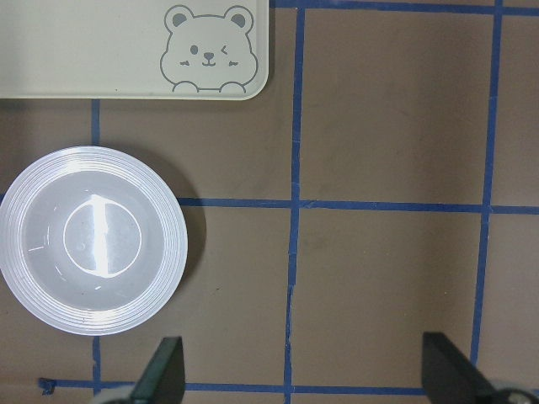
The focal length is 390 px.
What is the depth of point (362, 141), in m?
0.483
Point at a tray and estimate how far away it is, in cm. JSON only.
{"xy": [101, 51], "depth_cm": 46.6}
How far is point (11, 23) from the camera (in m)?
0.462
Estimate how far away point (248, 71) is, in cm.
47.1
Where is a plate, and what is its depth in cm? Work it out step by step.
Pixel: (92, 239)
Opposite edges: (94, 146), (94, 335)
Span in the image = 335 - 146 = 189 px
True span ≈ 22.5 cm
Depth = focal length × true span / span in the image = 390 × 22.5 / 189 = 46.4 cm
